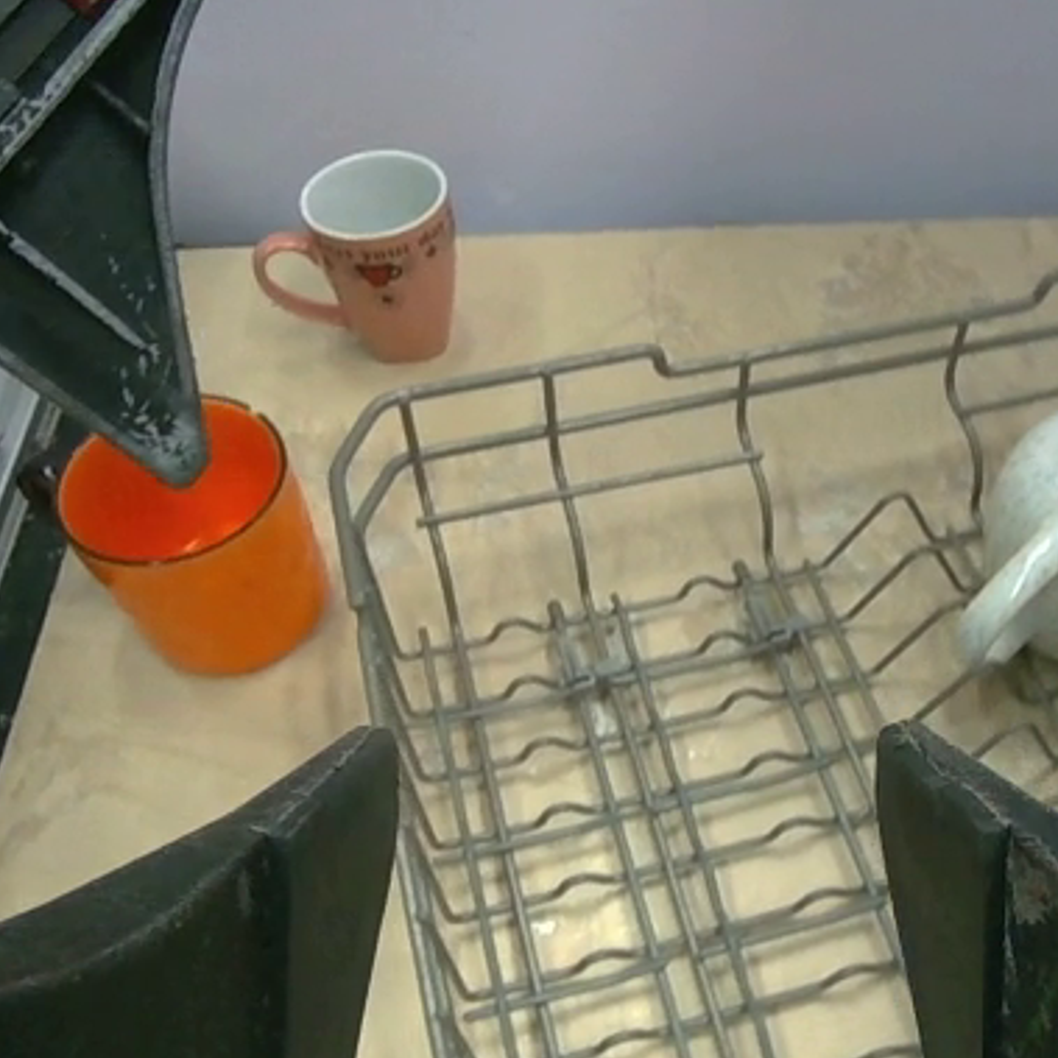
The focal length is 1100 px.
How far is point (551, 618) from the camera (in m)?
0.48
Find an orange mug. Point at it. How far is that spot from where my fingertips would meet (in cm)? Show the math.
Where the fingertips would meet: pixel (635, 743), depth ≈ 15.0 cm
Orange mug: pixel (381, 233), depth ≈ 49.6 cm
Forward = object depth - fingertip depth = 49.6 - 15.0 = 34.6 cm
Right of the fingertips ≈ -11.8 cm
Down from the fingertips ≈ -19.4 cm
Straight-line distance = sqrt(forward^2 + right^2 + down^2) = sqrt(34.6^2 + (-11.8)^2 + (-19.4)^2) = 41.4 cm
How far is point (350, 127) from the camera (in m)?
0.61
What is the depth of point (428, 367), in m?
0.57
